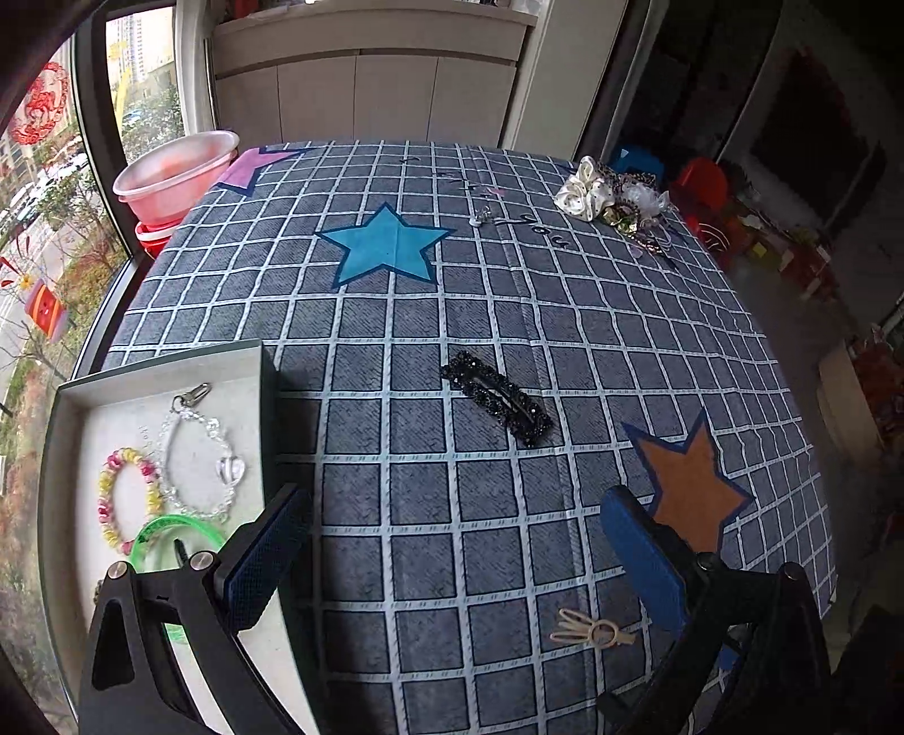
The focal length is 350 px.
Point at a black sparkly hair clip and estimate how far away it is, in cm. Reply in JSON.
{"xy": [498, 399], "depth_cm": 22.3}
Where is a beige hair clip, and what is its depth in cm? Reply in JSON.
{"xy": [591, 631], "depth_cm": 15.5}
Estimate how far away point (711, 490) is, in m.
0.217
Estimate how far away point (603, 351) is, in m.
0.268
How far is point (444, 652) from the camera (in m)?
0.146
